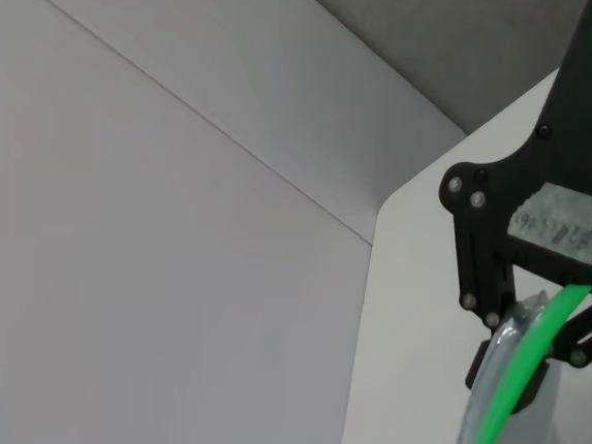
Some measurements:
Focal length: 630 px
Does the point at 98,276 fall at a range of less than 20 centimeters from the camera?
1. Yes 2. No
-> 2. No
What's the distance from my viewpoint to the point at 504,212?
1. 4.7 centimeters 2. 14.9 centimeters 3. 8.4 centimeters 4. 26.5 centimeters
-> 2. 14.9 centimeters
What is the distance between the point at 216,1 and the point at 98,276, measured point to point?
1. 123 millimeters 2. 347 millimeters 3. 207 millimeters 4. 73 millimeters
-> 2. 347 millimeters
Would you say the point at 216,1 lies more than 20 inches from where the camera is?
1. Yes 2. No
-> 1. Yes
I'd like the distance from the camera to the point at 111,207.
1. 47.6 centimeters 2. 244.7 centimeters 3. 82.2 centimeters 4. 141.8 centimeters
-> 1. 47.6 centimeters
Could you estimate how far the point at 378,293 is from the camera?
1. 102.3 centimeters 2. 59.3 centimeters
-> 2. 59.3 centimeters
